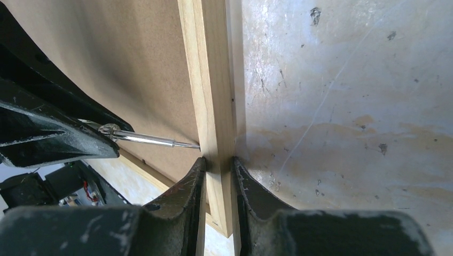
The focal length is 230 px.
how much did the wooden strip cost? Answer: i can't tell what it cost from a photo.
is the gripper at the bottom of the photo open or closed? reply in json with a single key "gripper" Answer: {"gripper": "closed"}
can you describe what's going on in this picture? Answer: two black fingers at the bottom are on either side of a light wooden strip, which looks like part of a frame around a flat brown board. over on the left, another black gripper-like thing has a thin metal tool pointing at the wood. it's all on a pale, scuffed and stained surface, with some dark clutter in the bottom left corner.
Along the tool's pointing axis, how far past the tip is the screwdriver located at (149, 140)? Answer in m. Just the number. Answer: 0.021
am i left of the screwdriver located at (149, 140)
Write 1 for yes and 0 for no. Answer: 0
